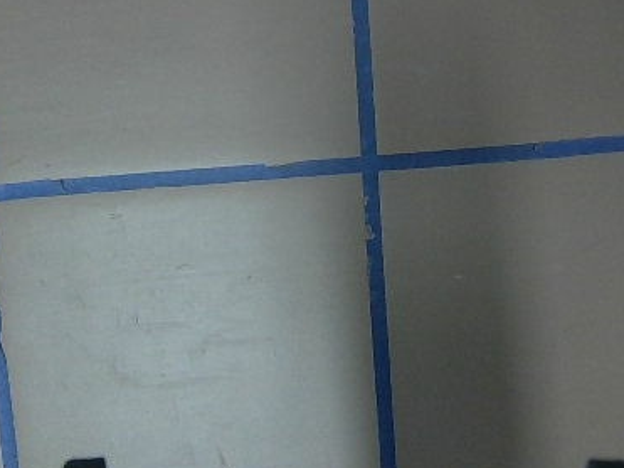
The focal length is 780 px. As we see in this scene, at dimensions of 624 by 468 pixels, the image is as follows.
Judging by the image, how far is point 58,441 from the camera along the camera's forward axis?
0.503 m

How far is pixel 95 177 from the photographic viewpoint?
0.477 m

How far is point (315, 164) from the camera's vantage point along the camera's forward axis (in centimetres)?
47.8

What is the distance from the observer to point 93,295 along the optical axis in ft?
1.604

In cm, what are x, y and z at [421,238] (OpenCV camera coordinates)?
(6.8, 0.2, 48.6)

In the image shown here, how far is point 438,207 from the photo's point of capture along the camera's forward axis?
0.484 meters

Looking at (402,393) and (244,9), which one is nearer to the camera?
(244,9)

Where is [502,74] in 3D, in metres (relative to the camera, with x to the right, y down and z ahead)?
(0.115, -0.096, 0.472)

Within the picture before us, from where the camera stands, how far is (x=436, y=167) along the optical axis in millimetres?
480

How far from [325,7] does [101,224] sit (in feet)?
0.630

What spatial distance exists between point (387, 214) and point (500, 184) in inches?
2.81

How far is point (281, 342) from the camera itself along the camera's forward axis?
0.496m

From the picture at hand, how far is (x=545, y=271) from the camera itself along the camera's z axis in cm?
49.1

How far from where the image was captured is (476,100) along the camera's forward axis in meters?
0.474

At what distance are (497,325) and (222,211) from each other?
0.610 ft

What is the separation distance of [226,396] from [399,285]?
131mm

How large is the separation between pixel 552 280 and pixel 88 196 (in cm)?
29.4

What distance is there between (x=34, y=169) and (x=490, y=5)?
0.971 feet

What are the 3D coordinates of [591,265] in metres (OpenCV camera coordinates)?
(0.173, 0.019, 0.491)
